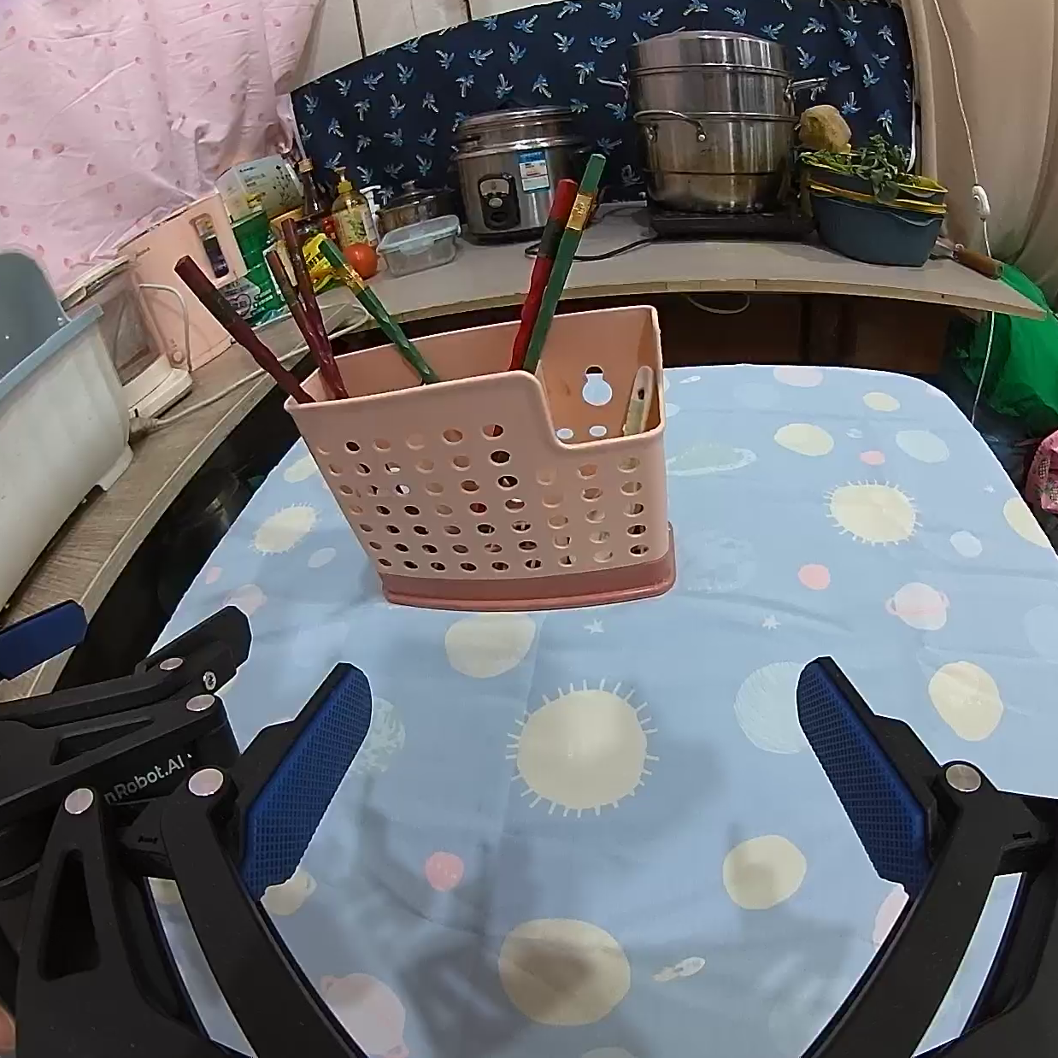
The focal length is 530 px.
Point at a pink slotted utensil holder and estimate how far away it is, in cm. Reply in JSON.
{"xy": [489, 489], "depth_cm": 24.9}
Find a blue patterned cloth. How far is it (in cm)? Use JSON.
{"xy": [584, 836], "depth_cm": 20.2}
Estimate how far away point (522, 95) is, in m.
0.87
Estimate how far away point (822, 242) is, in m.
0.74
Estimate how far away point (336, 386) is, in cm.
26.9
